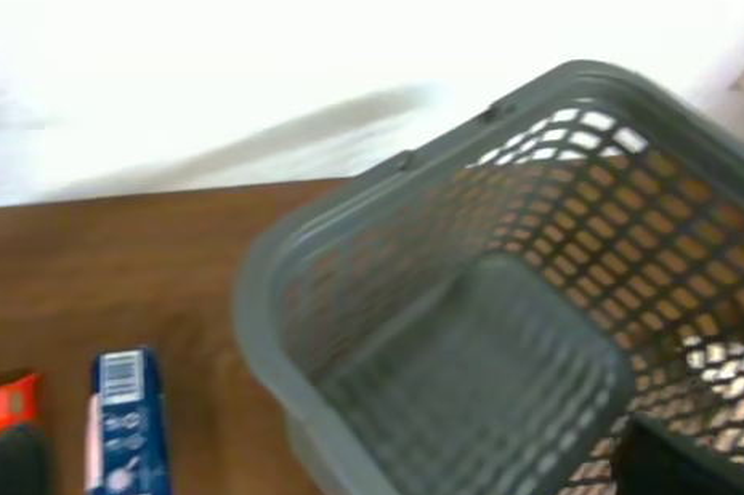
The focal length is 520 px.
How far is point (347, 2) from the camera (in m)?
0.493
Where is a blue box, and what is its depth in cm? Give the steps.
Location: (130, 457)
Edges: (87, 454), (165, 449)
Size in the image = sqrt((165 - 87)**2 + (454 - 449)**2) = 78 px
Real size ~ 6.0 cm
Distance = focal length * real size / size in the image = 520 * 6.0 / 78 = 40.0 cm
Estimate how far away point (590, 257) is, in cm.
58.6
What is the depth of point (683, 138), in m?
0.453
